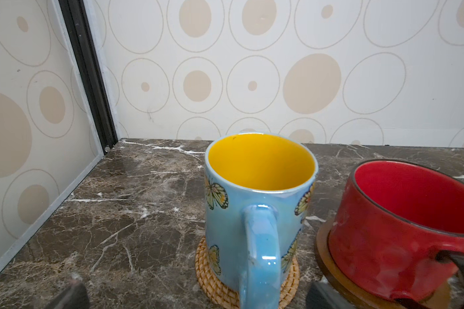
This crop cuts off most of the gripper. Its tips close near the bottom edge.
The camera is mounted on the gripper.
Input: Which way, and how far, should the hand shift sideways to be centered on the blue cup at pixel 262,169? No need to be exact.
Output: right 6 centimeters
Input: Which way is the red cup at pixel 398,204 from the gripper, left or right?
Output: right
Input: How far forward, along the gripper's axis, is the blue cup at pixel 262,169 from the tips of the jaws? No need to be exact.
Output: roughly 12 centimeters
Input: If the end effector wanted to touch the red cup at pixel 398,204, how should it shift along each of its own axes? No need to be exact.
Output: right 20 centimeters / down 4 centimeters / forward 12 centimeters
